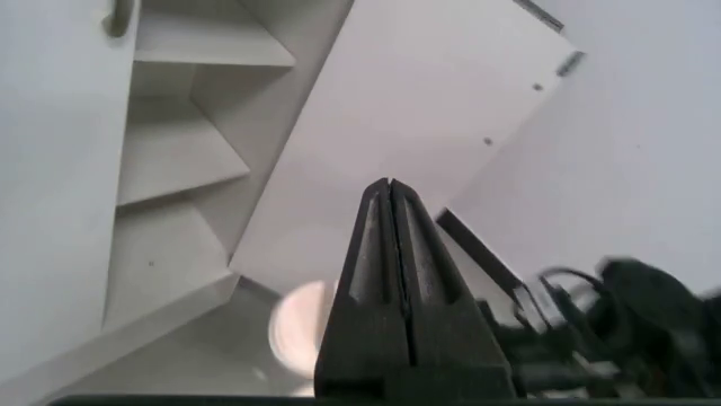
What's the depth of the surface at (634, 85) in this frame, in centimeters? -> About 102.9 cm.
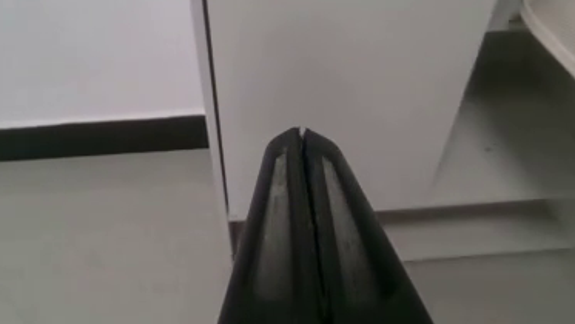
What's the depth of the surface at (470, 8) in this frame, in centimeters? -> About 38.0 cm.
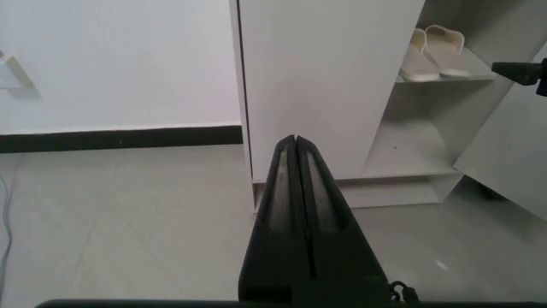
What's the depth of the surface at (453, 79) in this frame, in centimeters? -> About 45.9 cm.
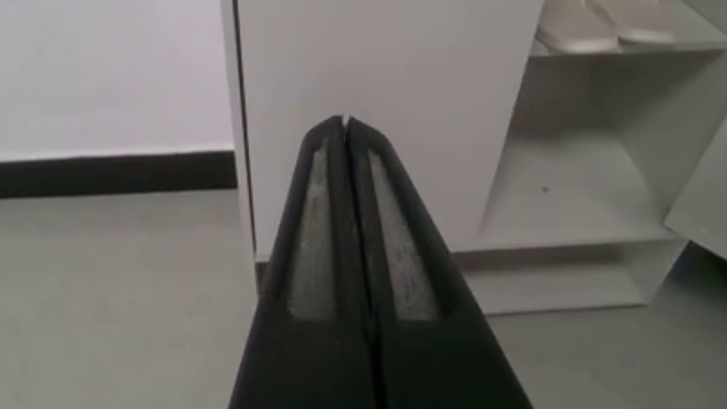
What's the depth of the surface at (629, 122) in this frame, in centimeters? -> About 70.2 cm.
